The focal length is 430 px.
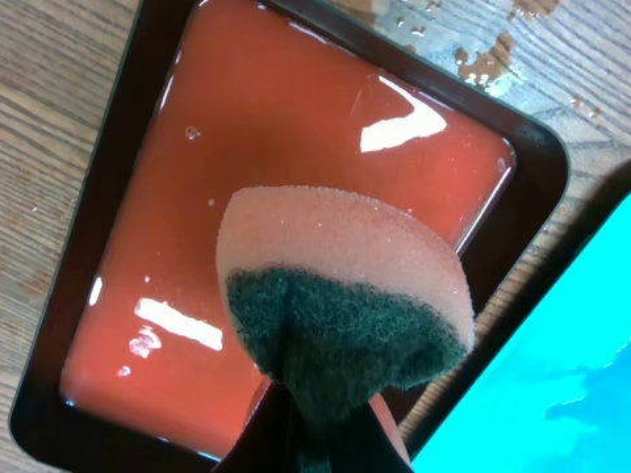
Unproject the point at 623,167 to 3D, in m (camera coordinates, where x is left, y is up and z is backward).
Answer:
(-0.159, 0.036, -0.220)

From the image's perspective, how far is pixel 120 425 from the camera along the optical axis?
0.265 meters

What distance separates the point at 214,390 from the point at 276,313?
0.687 ft

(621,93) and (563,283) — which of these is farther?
(563,283)

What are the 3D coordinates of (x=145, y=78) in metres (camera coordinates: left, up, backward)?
(0.073, 0.068, -0.181)

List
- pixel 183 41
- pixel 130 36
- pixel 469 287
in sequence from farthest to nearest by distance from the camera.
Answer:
pixel 469 287 → pixel 183 41 → pixel 130 36

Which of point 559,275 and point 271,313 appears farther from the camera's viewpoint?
point 559,275

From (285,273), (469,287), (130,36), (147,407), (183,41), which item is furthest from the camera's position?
(147,407)

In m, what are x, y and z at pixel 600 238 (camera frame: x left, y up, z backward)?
(-0.152, -0.001, -0.228)

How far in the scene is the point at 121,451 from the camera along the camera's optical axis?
0.252 meters

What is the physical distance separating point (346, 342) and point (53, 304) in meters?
0.182

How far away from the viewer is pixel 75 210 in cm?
18.2

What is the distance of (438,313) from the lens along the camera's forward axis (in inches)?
3.08

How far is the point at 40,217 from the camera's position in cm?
22.8

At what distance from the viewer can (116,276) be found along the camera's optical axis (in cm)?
23.3

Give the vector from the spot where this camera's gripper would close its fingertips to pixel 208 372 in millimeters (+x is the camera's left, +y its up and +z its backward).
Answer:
(63, -48, -161)

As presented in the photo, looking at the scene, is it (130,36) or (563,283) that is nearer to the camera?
(130,36)

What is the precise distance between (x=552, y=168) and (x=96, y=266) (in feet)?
0.752

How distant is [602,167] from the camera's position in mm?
220

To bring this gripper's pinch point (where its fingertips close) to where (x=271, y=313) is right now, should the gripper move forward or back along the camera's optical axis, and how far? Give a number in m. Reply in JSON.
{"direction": "back", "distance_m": 0.020}

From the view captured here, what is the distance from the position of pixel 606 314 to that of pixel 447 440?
0.124 m

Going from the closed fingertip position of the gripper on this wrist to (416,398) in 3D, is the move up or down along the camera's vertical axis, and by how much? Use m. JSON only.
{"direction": "down", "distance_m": 0.051}

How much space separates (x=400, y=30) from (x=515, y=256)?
0.117 metres

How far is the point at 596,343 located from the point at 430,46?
19.5cm

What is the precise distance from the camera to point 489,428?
10.69 inches

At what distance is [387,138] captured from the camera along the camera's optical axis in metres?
0.210

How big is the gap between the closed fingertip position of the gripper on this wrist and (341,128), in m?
0.143
